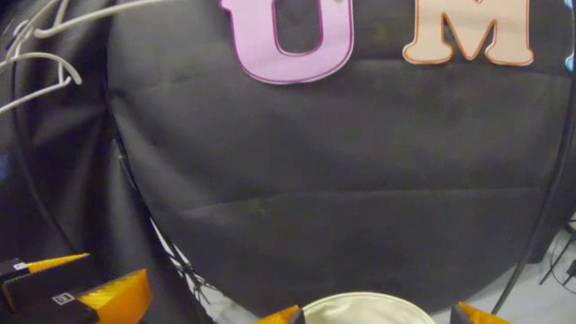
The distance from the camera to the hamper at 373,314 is 61.5 centimetres.
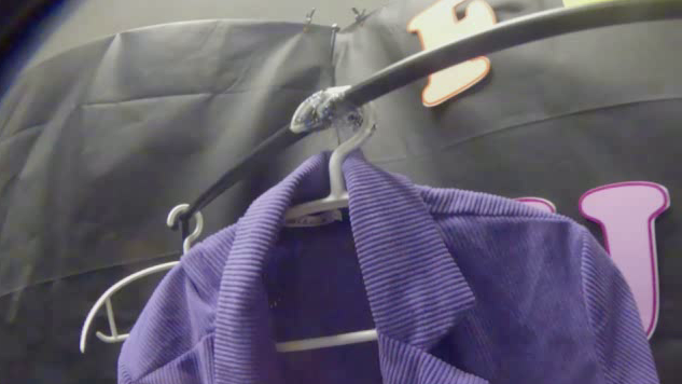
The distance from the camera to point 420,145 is 63.5 centimetres.
